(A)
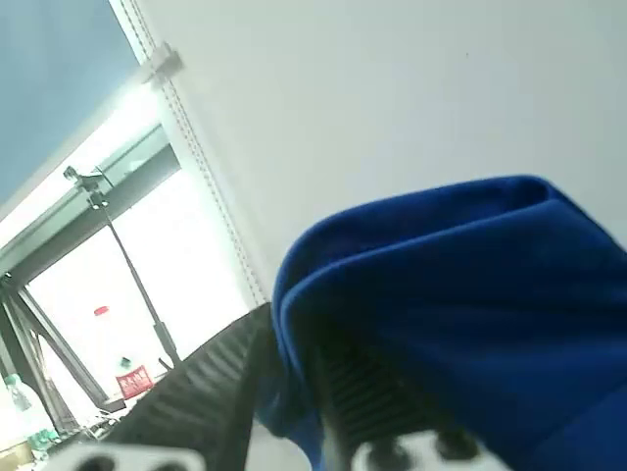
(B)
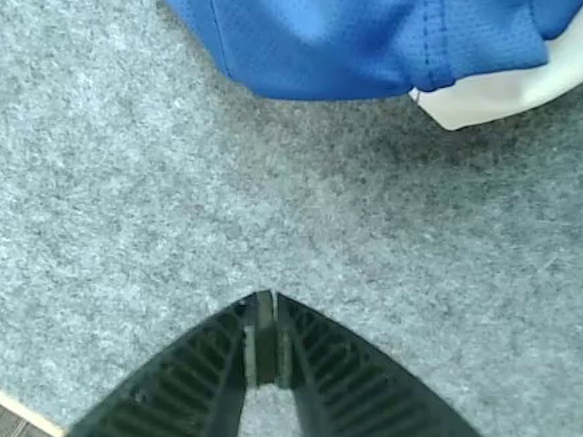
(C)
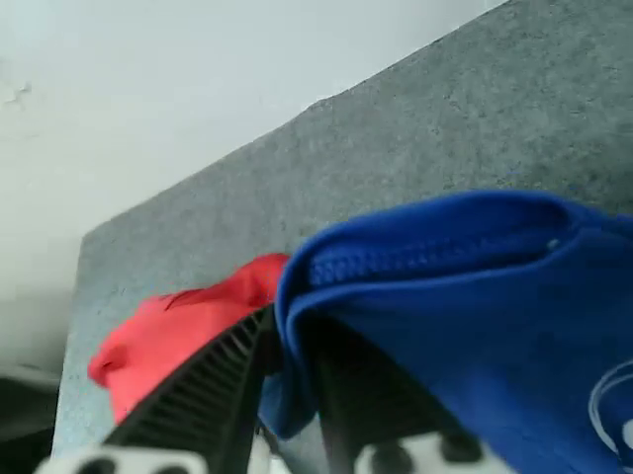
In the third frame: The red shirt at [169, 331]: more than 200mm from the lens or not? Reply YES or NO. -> YES
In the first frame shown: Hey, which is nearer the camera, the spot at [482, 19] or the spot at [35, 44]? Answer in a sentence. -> I'd say the spot at [482, 19].
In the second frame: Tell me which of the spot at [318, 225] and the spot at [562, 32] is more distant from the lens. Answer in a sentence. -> The spot at [318, 225] is further.
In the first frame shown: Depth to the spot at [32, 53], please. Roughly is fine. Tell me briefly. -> Close to 1112mm.
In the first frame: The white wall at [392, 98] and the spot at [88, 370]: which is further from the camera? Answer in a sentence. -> My answer is the spot at [88, 370].
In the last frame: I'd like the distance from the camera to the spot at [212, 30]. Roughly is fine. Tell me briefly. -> Looks like 398mm.
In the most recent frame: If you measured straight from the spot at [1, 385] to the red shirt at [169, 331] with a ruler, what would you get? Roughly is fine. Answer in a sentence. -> It comes to 880mm.
